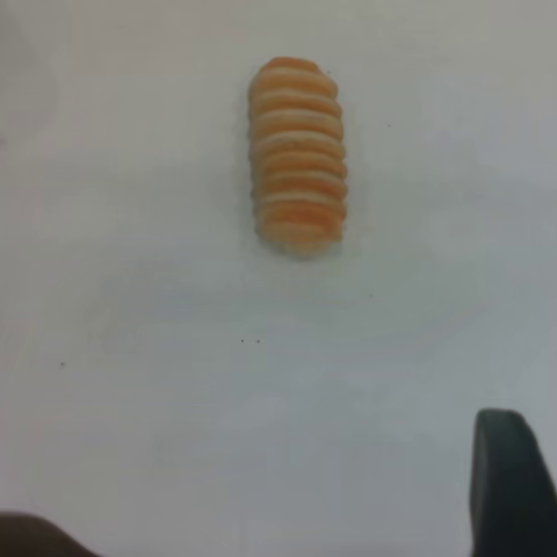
the long bread actual length	14 cm
line length the long bread located at [301, 163] to the white counter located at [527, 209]	17 cm
the long bread real width	6 cm
